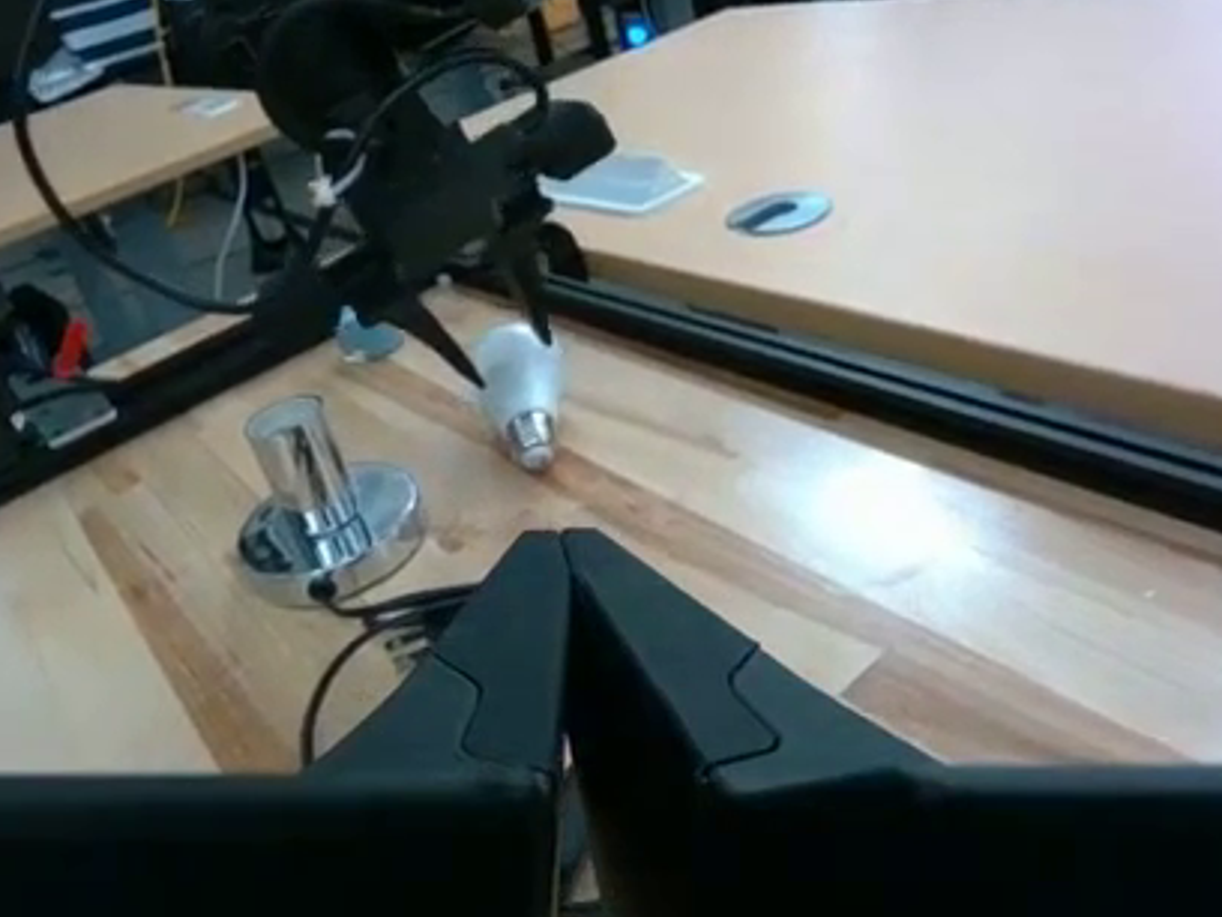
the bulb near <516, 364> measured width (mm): 43
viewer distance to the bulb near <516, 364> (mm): 541
